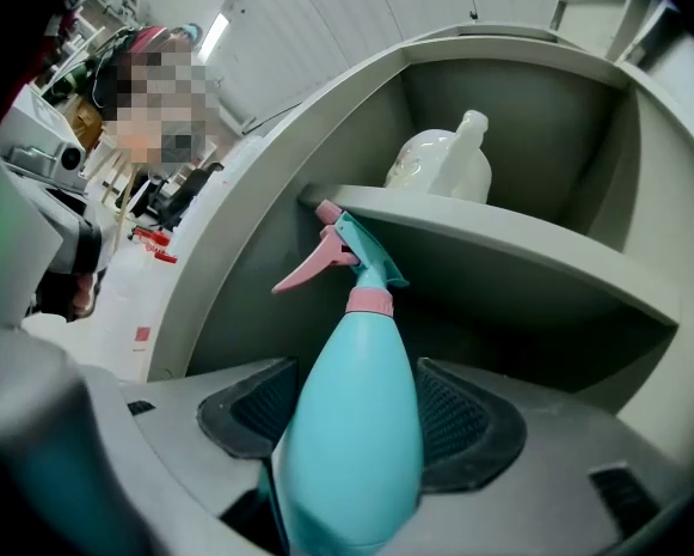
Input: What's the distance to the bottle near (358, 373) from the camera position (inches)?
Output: 2.9
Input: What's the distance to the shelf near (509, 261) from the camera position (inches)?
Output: 3.4
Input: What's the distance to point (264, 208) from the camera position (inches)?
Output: 4.1
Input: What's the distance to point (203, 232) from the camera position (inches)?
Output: 3.4
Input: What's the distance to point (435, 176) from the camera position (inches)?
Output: 4.0
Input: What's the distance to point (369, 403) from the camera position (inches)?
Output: 2.6
